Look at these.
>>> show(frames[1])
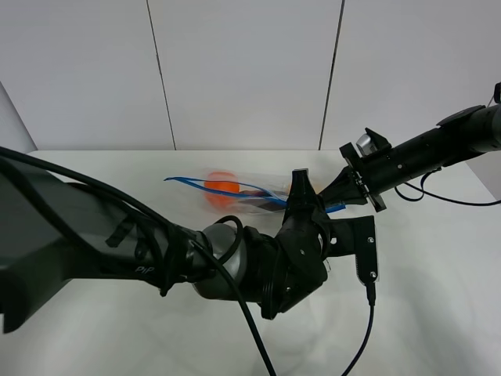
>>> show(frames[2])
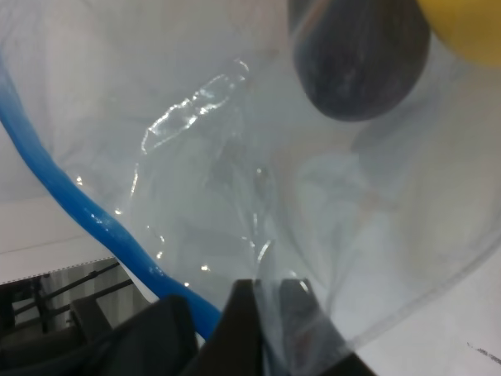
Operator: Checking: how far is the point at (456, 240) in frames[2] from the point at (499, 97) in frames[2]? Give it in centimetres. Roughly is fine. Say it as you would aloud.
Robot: six centimetres
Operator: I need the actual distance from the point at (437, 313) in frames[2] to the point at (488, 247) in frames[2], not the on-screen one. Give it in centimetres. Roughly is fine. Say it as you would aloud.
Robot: five centimetres
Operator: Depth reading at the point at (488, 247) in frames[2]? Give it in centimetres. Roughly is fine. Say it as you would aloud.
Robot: twenty-one centimetres
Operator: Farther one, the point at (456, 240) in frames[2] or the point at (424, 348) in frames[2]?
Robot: the point at (424, 348) in frames[2]
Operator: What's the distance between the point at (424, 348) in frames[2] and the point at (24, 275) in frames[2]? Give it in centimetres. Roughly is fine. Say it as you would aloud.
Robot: one hundred thirty-three centimetres
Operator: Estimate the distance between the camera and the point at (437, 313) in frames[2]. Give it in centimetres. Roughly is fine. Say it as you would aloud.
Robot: twenty-four centimetres
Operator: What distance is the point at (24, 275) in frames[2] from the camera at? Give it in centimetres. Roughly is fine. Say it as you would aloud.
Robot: one hundred thirty-seven centimetres
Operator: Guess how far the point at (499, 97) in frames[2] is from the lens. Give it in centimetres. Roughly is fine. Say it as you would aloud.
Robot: twenty centimetres
